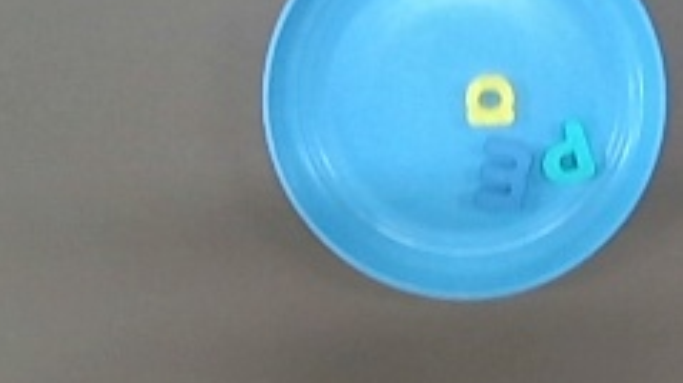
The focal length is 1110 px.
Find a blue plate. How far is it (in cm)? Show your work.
Location: (461, 84)
Edges: (264, 98), (664, 98)
Span in pixels = 664 − 264 = 400 px
Physical span ≈ 19.6 cm
Distance = focal length × physical span / span in pixels = 1110 × 19.6 / 400 = 54.4 cm
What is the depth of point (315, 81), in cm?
55.5
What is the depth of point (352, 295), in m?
0.59
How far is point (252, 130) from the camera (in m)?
0.57
